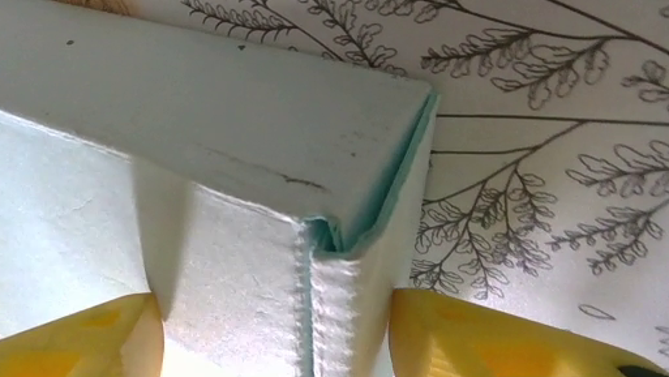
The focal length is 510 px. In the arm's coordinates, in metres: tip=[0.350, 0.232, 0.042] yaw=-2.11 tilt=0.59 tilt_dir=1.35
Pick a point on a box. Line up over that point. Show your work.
Box: pixel (86, 158)
Going straight down, the gripper lands at: (277, 316)
Error right in the picture ≈ -0.037 m
Error up in the picture ≈ 0.025 m
Picture right, in the arm's axes = (cos(yaw), sin(yaw)) = (cos(-2.11), sin(-2.11)) = (-0.513, -0.858)
Picture up, in the arm's axes = (-sin(yaw), cos(yaw)) = (0.858, -0.513)
Move = error right × picture right + error up × picture up = -0.037 × (-0.513, -0.858) + 0.025 × (0.858, -0.513) = (0.040, 0.019) m
Target = tip + move = (0.350, 0.232) + (0.040, 0.019) = (0.390, 0.251) m
Distance to move = √(0.040² + 0.019²) = 0.044 m
Lined up already (within 0.02 m)? 0.044 ≥ 0.02, so no
